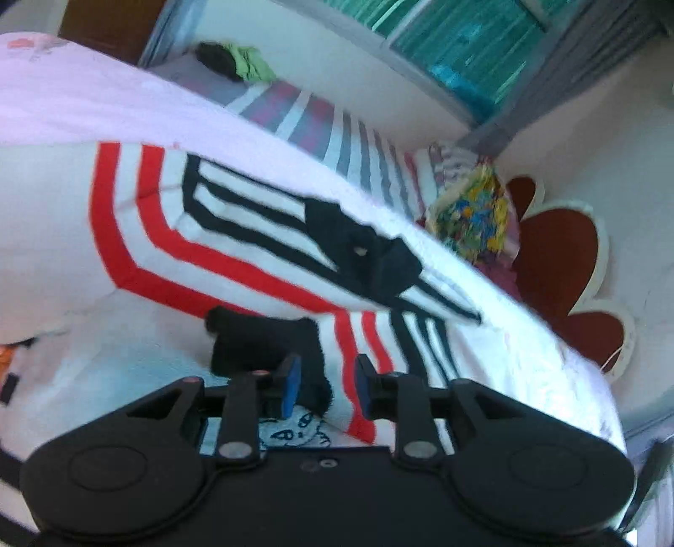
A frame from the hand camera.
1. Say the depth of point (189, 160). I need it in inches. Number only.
9.4
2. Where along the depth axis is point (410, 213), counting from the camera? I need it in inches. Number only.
46.7
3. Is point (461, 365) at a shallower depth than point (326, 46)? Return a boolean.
True
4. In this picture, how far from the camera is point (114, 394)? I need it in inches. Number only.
4.6
